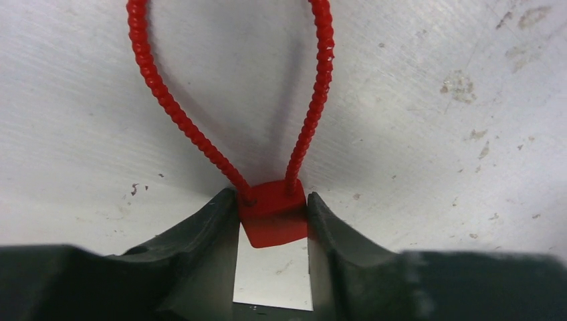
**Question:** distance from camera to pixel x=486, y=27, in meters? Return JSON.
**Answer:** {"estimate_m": 0.105}

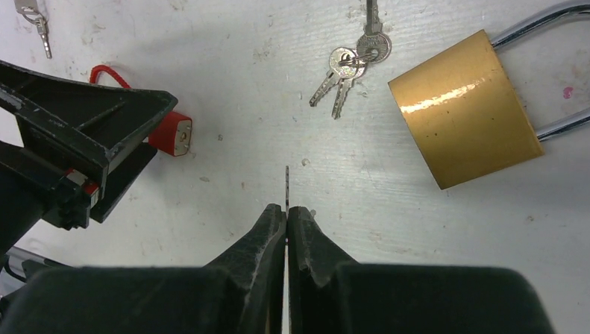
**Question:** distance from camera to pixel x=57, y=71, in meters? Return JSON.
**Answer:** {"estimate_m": 0.351}

